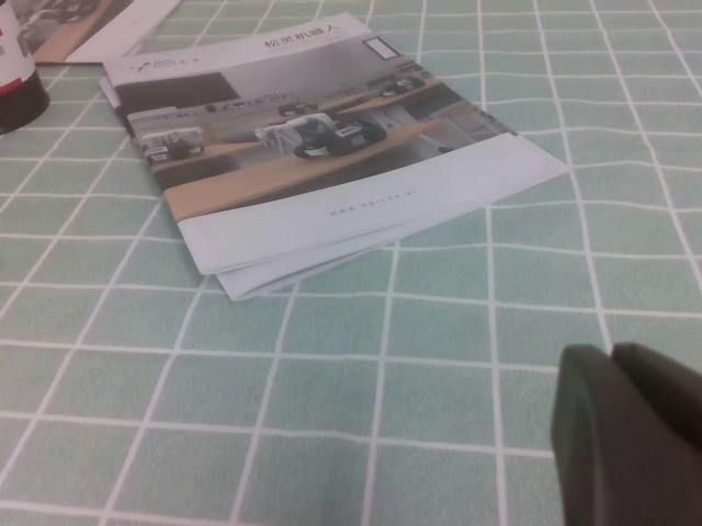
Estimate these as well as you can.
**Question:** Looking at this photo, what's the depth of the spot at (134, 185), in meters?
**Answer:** 0.411 m.

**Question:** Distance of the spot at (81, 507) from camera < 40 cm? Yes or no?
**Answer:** Yes.

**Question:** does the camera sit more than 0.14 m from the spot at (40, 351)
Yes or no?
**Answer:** Yes.

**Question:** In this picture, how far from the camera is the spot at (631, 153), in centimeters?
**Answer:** 40.0 cm.

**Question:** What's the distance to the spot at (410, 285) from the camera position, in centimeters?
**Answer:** 32.6 cm.

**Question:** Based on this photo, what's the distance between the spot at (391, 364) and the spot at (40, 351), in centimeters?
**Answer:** 16.3 cm.

